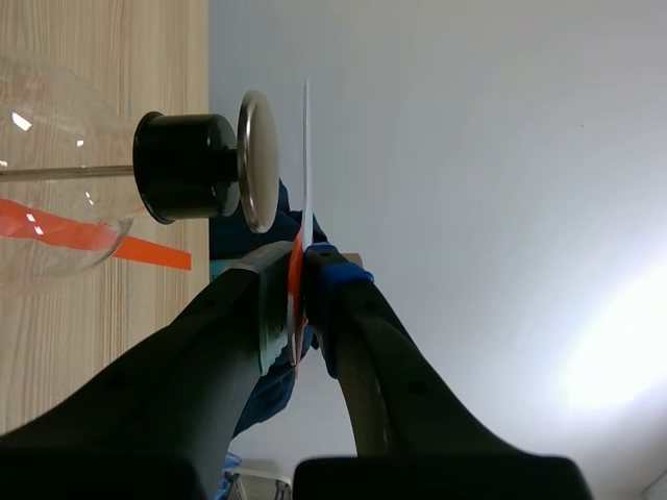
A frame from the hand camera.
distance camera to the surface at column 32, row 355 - 230 millimeters
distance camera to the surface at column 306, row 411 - 1595 millimeters
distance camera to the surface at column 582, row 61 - 859 millimeters
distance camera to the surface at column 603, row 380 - 1446 millimeters
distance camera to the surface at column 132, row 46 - 353 millimeters
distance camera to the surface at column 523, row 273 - 1172 millimeters
